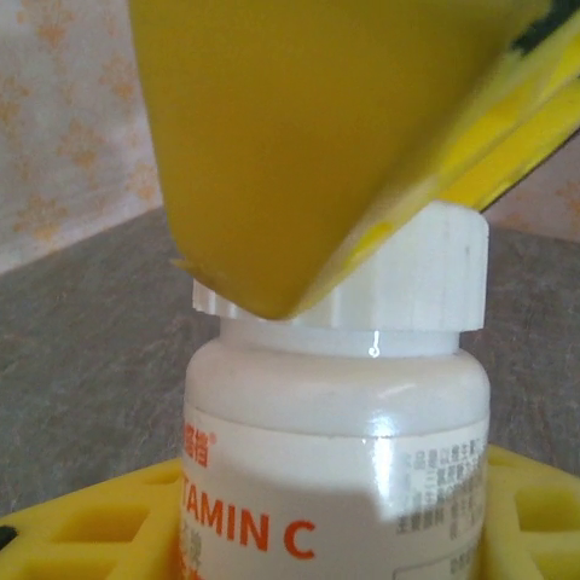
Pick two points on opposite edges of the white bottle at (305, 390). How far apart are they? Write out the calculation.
Actual size ≈ 4.0 cm
Endpoints: (186, 390), (488, 390)
Size in pixels = 488 - 186 = 302 px
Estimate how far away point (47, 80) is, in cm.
47.7
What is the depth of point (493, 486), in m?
0.068
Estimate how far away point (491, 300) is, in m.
0.432
